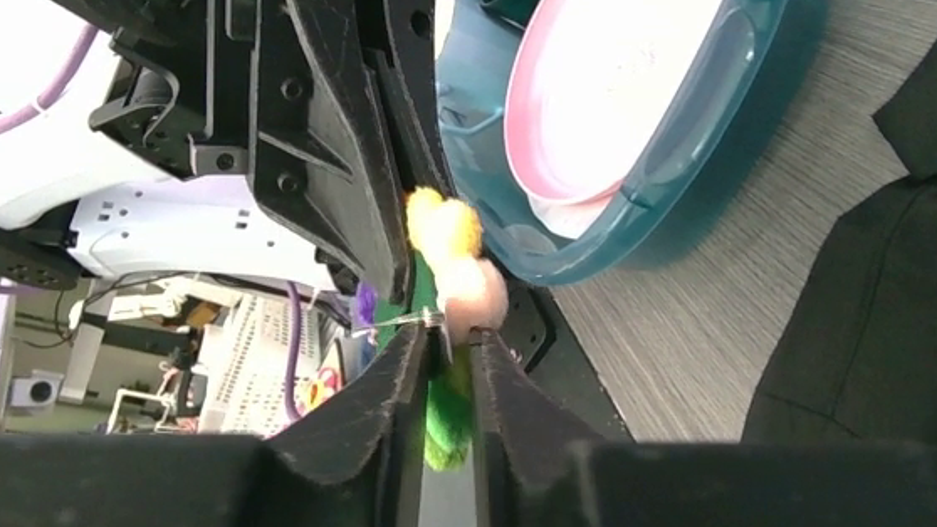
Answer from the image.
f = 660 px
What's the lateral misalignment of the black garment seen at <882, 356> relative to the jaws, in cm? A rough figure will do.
Best guess: 17 cm to the right.
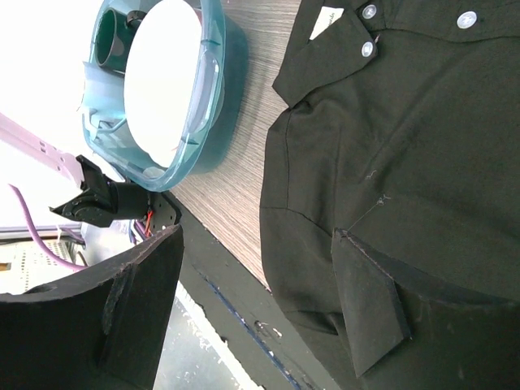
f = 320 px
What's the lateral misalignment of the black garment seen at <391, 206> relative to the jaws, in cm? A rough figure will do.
Best guess: 11 cm to the right.
